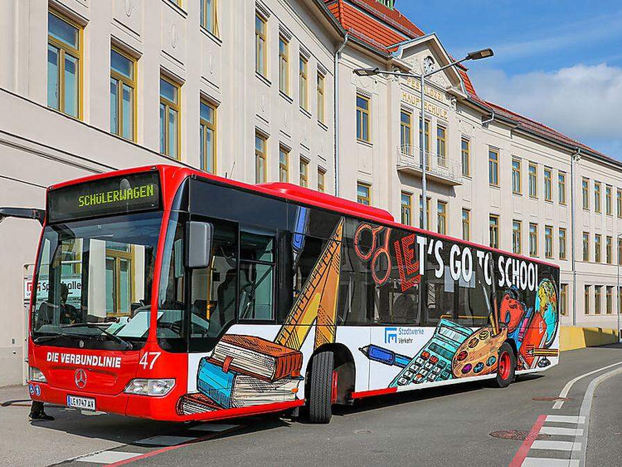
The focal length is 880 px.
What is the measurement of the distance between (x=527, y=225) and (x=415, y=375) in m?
38.4

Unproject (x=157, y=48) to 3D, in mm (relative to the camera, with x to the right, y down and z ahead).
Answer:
(-3703, -4460, 21153)

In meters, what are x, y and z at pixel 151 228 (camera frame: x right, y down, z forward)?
(-1.72, -0.05, 9.45)

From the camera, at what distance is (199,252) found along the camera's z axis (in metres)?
9.10

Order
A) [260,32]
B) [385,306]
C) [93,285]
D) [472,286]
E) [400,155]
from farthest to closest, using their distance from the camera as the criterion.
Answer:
[400,155]
[260,32]
[472,286]
[385,306]
[93,285]

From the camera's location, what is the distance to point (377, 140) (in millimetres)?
37497

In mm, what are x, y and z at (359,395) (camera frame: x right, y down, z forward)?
(702, 2366, 12906)

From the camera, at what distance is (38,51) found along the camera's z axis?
16764 mm

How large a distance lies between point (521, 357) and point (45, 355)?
41.9 feet

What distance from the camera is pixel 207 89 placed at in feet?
78.6

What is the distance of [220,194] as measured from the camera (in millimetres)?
10092

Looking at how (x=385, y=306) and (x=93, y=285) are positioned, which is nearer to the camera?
(x=93, y=285)

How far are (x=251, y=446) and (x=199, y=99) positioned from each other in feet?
49.6

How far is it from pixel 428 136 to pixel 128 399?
33.3 meters

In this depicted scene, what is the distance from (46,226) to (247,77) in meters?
16.6

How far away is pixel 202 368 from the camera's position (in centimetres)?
954

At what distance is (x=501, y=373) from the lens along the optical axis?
62.0 feet

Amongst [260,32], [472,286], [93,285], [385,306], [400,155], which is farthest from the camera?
[400,155]

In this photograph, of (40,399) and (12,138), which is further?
(12,138)

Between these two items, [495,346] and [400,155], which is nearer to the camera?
[495,346]

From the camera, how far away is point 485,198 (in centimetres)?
4696

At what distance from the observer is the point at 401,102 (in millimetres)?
38957

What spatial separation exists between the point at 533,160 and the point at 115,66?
37363 mm
